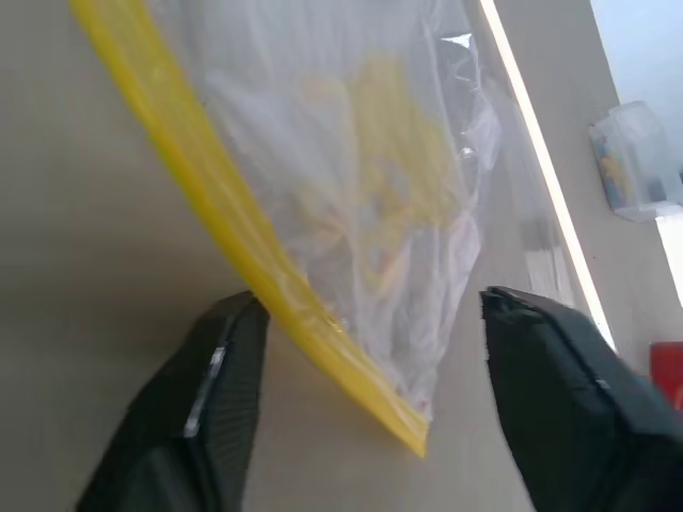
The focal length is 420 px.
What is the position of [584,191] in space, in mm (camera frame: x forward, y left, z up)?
(356, -212, 56)

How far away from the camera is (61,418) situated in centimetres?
7.1

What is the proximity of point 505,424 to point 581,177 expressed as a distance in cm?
34.1

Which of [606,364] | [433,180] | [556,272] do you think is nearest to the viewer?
[606,364]

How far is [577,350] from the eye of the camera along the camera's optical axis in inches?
2.56

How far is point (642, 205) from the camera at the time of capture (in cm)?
38.2

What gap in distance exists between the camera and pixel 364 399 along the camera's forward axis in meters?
0.110

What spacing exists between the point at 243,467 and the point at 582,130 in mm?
445

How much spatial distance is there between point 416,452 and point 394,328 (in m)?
0.037

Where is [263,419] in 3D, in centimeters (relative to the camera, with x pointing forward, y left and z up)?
(8.4, 1.5, -3.3)

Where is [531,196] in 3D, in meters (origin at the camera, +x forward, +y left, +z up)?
(0.268, -0.125, 0.038)

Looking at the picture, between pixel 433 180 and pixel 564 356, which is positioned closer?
pixel 564 356

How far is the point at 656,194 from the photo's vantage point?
382 millimetres

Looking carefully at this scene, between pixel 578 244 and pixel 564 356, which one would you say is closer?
pixel 564 356

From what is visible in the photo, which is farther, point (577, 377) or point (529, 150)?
point (529, 150)

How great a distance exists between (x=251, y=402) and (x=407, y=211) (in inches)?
3.85

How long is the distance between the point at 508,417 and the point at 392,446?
4.7 cm

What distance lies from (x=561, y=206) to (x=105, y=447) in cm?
32.1

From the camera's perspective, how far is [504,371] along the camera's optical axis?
84mm

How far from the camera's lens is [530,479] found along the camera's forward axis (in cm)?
7.4

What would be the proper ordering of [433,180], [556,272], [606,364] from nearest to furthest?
[606,364] → [433,180] → [556,272]

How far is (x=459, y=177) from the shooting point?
190 millimetres

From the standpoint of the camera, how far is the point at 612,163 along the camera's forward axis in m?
0.401
